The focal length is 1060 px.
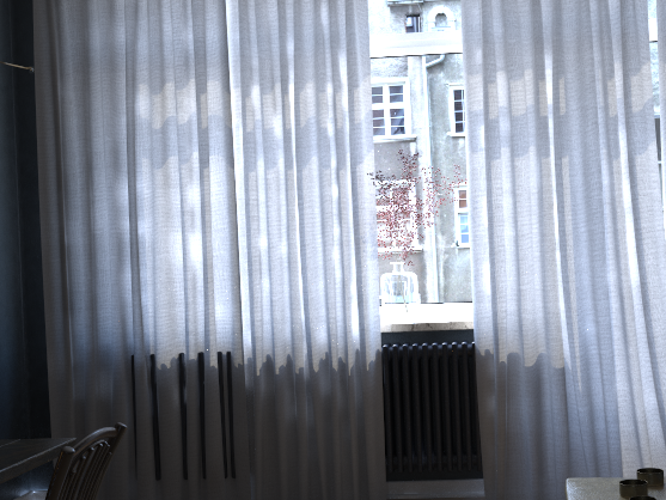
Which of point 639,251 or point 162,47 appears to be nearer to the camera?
point 639,251

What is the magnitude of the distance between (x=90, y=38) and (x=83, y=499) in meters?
3.19

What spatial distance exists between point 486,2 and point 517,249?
3.71 feet

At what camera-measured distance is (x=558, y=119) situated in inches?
186

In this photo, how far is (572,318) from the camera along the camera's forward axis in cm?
471

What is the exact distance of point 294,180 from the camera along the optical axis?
4986mm

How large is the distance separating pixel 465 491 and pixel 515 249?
119 cm

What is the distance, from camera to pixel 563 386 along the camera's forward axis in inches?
186

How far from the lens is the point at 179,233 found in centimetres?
513

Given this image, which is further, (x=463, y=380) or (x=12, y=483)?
(x=12, y=483)

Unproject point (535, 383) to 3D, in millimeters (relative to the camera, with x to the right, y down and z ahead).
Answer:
(917, 606, 4758)

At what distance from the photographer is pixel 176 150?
5.13 meters

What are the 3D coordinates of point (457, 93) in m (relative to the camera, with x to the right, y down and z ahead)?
(0.62, -0.78, 5.23)

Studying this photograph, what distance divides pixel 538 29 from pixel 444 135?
770 mm

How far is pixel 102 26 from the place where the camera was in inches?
202

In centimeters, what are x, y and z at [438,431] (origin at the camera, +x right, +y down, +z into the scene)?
(49, 84, 490)

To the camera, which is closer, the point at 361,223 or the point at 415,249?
the point at 361,223

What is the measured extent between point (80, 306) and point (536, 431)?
7.34 feet

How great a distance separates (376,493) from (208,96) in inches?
79.3

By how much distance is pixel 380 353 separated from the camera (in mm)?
4945

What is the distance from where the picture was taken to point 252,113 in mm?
4989
